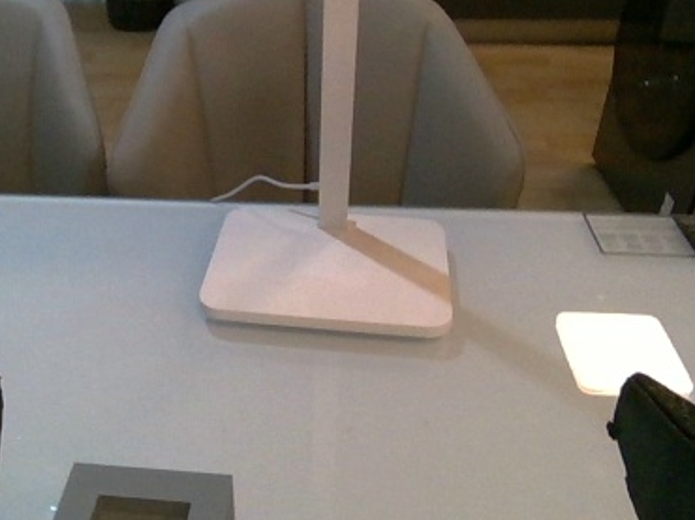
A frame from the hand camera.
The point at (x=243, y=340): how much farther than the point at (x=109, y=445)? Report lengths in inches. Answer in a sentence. The point at (x=243, y=340) sits 4.4 in further back.
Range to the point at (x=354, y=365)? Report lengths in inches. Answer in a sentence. I'd estimate 24.6 in.
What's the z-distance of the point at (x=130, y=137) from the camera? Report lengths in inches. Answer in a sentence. The depth is 34.0 in.
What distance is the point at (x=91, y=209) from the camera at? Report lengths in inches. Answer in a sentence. Its depth is about 31.7 in.
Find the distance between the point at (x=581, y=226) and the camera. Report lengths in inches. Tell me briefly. Close to 32.5 in.
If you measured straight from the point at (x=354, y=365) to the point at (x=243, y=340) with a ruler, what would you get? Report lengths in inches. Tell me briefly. About 3.8 in.
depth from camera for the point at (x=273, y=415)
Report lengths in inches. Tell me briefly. Roughly 22.4 in.
